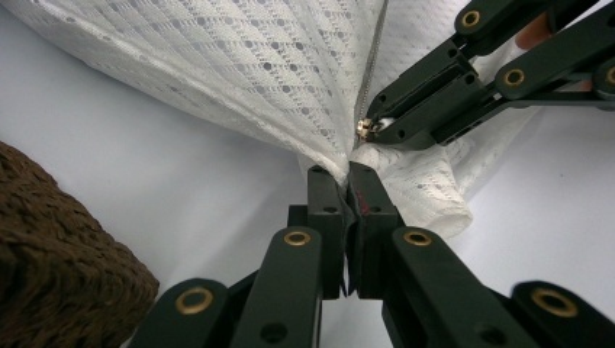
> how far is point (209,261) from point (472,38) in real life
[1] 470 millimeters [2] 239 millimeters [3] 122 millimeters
3
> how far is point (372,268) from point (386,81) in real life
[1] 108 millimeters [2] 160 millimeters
1
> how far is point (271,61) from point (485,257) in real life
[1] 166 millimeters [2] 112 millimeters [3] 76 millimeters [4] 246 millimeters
2
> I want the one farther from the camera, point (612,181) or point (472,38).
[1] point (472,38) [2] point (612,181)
2
